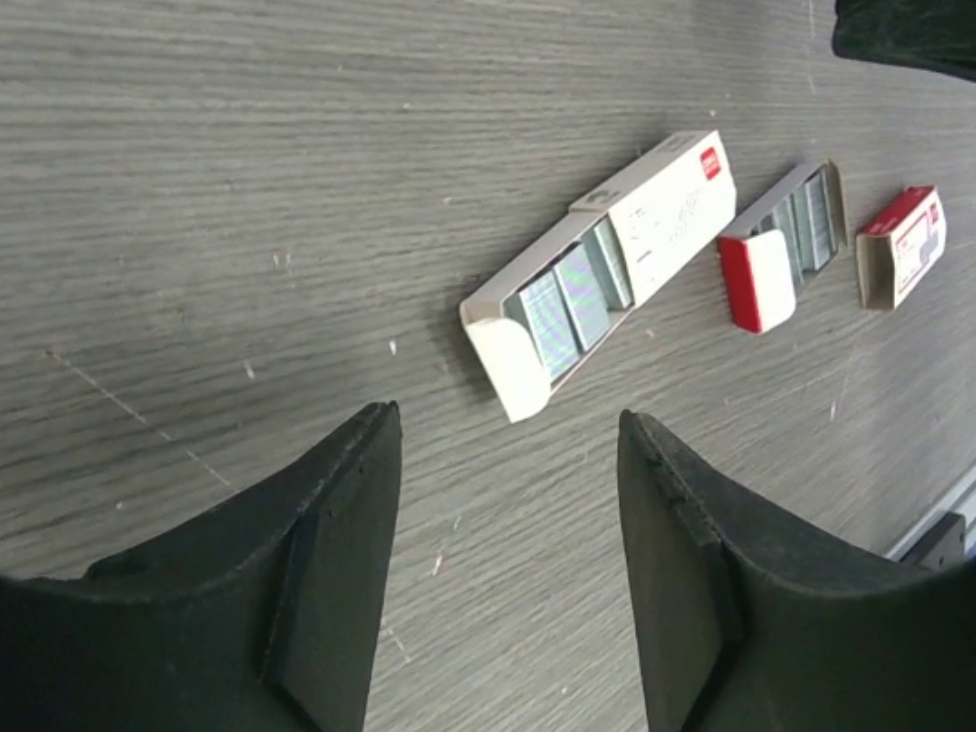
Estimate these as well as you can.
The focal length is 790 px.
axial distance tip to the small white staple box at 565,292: 5.2cm.
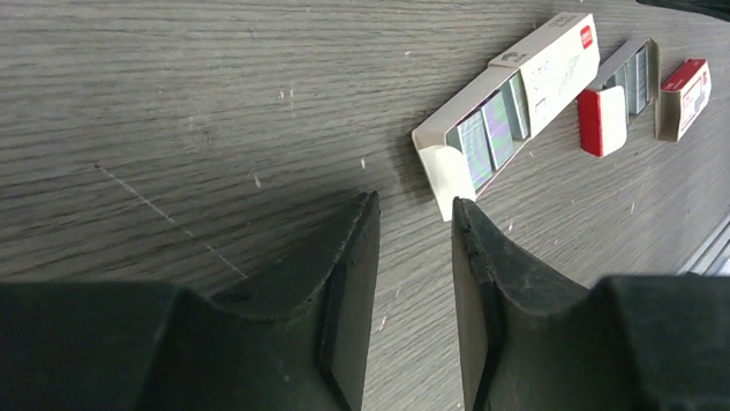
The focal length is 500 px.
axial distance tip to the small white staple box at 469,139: 2.5cm.
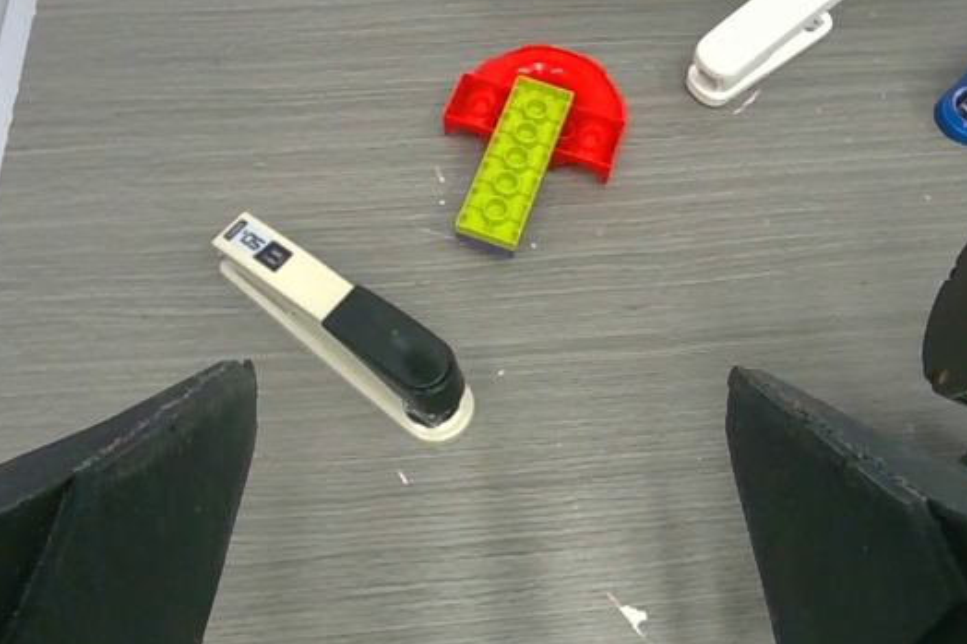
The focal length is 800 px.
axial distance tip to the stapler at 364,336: 12.2cm.
